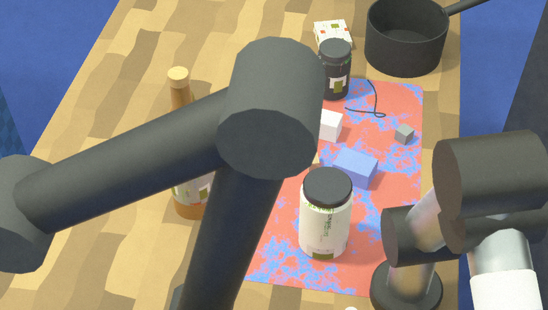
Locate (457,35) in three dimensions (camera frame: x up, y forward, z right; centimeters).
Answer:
(26.7, 155.4, 41.1)

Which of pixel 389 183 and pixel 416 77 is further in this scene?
pixel 416 77

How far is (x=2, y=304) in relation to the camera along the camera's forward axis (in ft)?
3.583

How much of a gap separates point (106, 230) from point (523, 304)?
727mm

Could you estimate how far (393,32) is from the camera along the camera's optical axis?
1556mm

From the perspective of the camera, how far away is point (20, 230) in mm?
693

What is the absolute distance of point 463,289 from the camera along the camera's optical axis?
217.3 cm

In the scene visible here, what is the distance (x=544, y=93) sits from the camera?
2070 millimetres

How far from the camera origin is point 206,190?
1.162 meters

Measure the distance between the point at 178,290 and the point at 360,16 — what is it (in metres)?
0.890

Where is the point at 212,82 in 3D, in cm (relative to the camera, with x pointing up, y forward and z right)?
(15.0, 144.8, -12.7)

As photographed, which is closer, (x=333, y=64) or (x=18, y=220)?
(x=18, y=220)

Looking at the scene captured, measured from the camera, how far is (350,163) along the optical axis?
4.074 ft

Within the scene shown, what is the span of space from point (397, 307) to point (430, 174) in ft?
1.032

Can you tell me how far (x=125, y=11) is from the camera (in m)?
1.620

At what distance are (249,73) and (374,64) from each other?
91.5 centimetres

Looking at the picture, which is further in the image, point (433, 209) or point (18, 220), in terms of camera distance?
point (433, 209)
